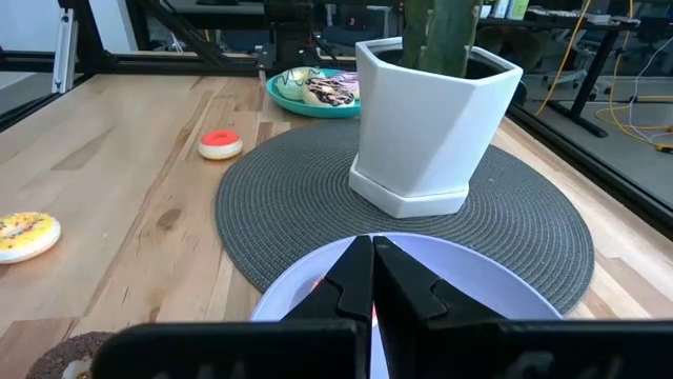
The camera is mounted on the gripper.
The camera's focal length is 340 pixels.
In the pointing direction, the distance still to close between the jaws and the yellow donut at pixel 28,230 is 14.0 cm.
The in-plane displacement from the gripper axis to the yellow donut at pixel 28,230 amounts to 25.3 cm left and 6.6 cm down.
